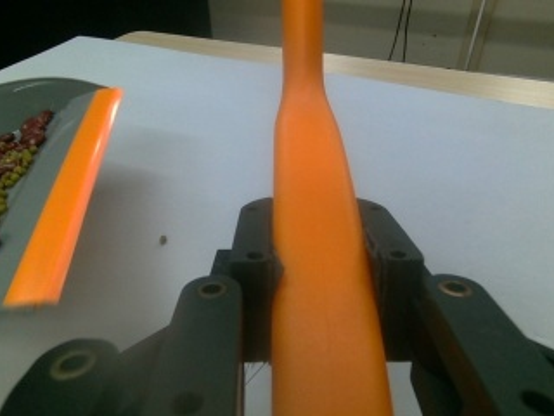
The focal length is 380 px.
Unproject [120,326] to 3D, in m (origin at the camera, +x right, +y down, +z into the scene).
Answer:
(-0.076, 0.058, 0.182)

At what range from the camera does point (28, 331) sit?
0.184m

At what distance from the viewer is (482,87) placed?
378 millimetres

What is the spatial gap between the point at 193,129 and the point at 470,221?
22.3cm

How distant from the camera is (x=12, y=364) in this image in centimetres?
17.2

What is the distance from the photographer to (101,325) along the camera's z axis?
18.4cm

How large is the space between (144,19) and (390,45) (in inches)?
32.44

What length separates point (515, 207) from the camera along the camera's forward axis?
0.224m

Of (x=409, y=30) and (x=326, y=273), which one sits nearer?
(x=326, y=273)

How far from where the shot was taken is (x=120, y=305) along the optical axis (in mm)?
192

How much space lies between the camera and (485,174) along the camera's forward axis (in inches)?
9.74

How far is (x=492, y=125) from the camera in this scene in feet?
0.953

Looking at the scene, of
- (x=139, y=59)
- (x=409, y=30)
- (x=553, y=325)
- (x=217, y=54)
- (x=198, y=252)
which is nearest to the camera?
(x=553, y=325)

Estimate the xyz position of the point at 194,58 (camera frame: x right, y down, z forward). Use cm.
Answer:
(-9.7, -17.7, 44.2)

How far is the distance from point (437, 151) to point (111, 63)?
386 mm

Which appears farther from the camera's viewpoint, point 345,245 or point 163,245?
point 163,245

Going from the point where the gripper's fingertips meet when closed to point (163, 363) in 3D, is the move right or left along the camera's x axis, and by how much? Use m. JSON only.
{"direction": "left", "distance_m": 0.025}

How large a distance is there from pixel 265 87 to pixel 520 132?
0.221 metres

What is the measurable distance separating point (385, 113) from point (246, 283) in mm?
273

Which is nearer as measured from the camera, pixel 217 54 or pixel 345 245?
pixel 345 245

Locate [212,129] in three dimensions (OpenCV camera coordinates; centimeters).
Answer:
(-5.5, -6.7, 31.8)

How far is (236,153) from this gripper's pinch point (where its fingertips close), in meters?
0.185

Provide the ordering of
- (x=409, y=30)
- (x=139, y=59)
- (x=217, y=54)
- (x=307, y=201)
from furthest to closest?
1. (x=409, y=30)
2. (x=217, y=54)
3. (x=139, y=59)
4. (x=307, y=201)

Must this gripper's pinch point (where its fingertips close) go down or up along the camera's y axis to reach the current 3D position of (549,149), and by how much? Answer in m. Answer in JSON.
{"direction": "up", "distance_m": 0.047}

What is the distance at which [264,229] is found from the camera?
0.091m

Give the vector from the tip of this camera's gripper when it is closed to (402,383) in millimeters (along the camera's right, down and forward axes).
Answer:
(42, 64, 38)

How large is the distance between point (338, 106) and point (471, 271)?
18.9cm
